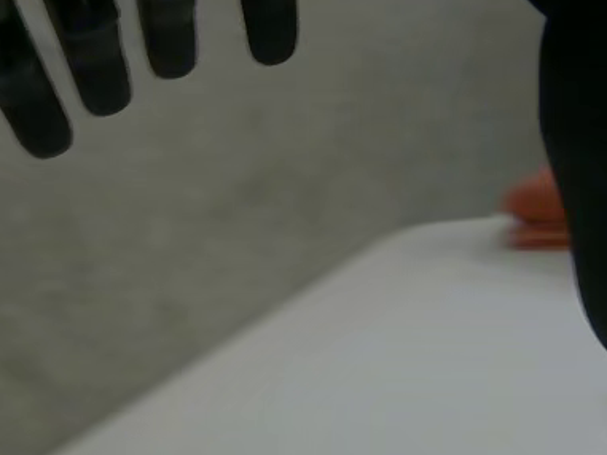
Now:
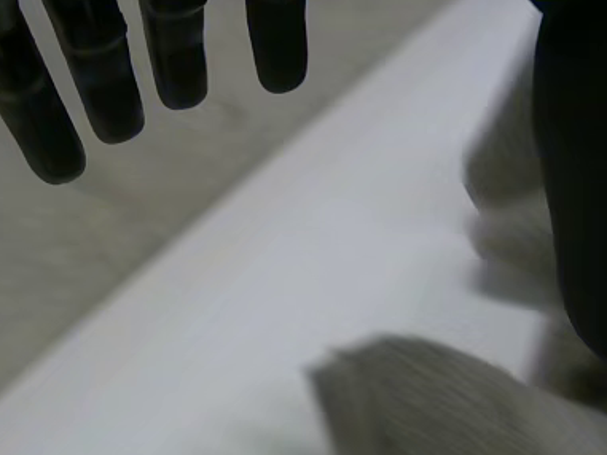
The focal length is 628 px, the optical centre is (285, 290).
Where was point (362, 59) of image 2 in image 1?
[295, 277]
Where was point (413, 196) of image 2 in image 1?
out of view
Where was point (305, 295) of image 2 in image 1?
out of view
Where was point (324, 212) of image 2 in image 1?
[217, 452]
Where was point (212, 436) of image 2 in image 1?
out of view
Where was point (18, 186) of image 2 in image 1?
out of view
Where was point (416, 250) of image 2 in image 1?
out of view
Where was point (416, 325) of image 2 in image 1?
out of view
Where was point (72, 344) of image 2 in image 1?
out of view
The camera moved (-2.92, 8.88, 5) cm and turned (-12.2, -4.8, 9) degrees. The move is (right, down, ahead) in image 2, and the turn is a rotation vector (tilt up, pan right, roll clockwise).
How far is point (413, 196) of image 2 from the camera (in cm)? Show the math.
Same point in image 1: out of view, so can't triangulate
Estimated depth ≈ 43.0 cm
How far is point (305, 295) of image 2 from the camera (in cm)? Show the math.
Same point in image 1: out of view, so can't triangulate
Estimated depth ≈ 40.2 cm
